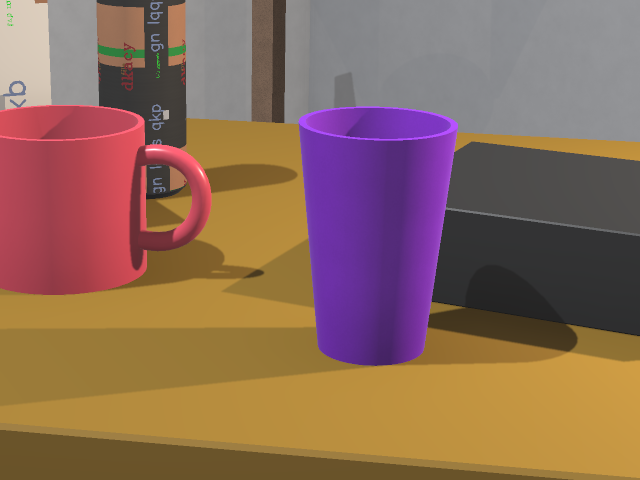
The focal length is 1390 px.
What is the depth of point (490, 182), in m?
0.71
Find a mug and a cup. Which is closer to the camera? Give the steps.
Mug: at (83, 199), depth ≈ 66.8 cm
Cup: at (374, 226), depth ≈ 57.4 cm
Compare the depths: 57.4 < 66.8
Closer: cup
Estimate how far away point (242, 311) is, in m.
0.66
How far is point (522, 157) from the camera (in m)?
0.76
